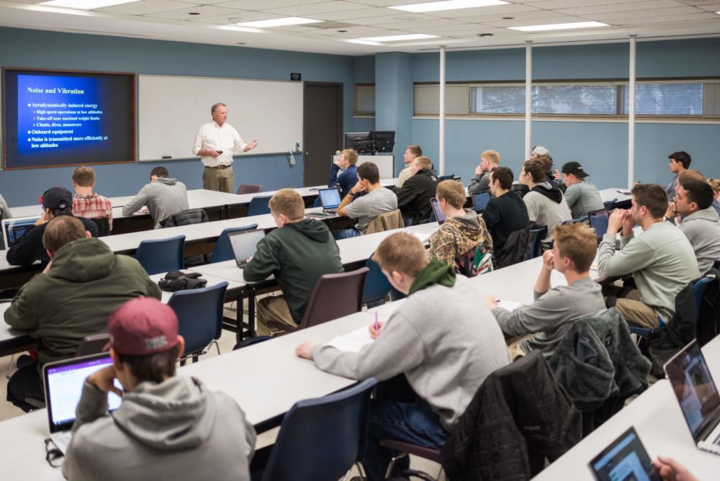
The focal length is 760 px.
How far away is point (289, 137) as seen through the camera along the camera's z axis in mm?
12961

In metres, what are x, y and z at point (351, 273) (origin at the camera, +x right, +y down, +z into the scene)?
(-0.04, 0.18, 4.09)

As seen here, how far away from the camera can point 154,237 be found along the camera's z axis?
5.78 m

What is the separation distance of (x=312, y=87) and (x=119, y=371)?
12010 millimetres

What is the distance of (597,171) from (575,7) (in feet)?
14.0

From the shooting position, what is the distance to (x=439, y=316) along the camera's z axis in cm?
254

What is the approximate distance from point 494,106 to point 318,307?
30.2 ft

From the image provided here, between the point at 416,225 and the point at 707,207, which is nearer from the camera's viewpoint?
the point at 707,207

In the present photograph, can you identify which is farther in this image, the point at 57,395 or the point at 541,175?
the point at 541,175

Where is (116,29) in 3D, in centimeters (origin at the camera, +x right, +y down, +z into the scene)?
(-308, -267, 959)

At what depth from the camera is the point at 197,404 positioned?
5.32 ft

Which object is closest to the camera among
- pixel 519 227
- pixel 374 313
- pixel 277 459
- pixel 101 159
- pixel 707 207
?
pixel 277 459

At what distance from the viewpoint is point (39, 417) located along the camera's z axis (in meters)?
2.41

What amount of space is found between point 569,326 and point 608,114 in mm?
9119

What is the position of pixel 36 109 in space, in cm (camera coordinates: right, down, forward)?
(-413, -167, 968)

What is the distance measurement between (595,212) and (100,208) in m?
4.14

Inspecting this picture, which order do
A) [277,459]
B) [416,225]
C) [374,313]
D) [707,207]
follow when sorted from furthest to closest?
[416,225] → [707,207] → [374,313] → [277,459]

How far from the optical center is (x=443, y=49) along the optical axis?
37.8ft

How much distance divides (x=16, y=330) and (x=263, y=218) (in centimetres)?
361

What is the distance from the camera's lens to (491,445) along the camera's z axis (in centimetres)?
233

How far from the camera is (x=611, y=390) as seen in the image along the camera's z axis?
276cm

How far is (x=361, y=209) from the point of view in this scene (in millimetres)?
6477
